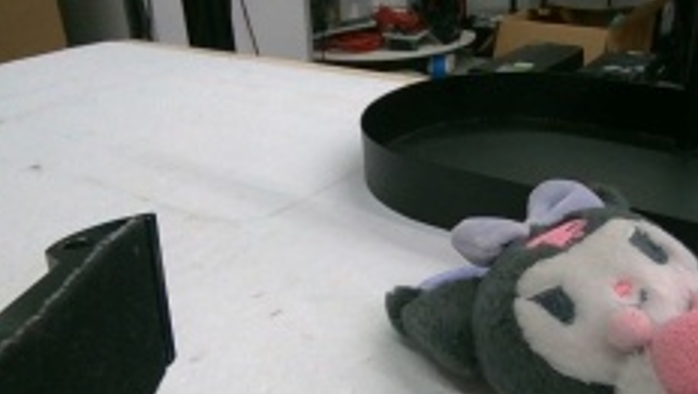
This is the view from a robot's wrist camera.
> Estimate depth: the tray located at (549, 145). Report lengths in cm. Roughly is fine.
35
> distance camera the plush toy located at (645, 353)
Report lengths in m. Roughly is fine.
0.13
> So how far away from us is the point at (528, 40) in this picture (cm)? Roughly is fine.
255
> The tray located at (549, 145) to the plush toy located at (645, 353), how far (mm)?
236
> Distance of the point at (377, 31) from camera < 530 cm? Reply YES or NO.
YES
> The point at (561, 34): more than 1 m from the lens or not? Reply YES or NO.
YES
